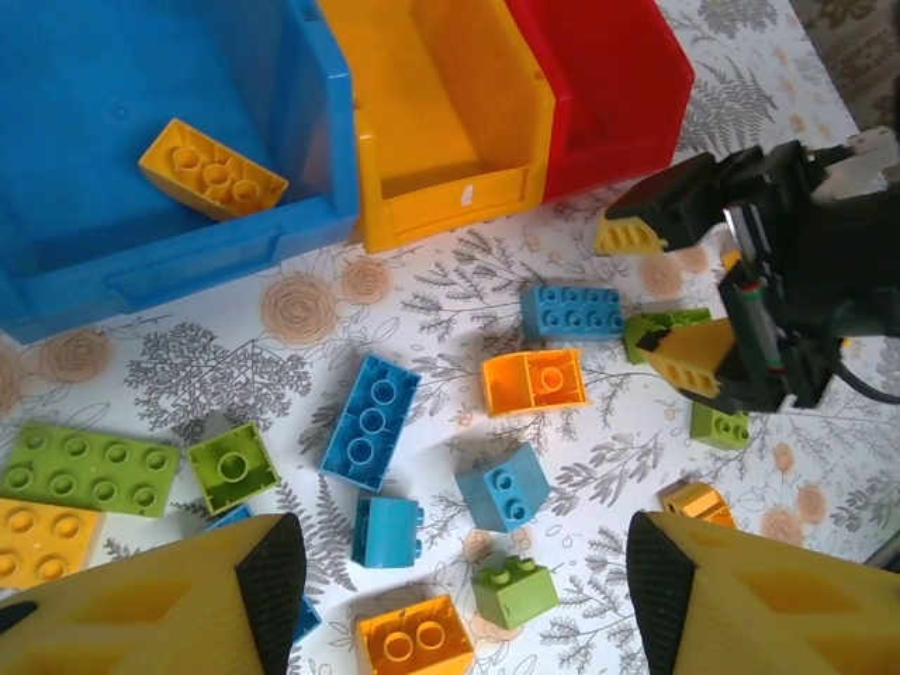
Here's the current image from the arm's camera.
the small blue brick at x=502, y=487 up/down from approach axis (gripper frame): 115 mm down
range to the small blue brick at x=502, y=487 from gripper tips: 186 mm
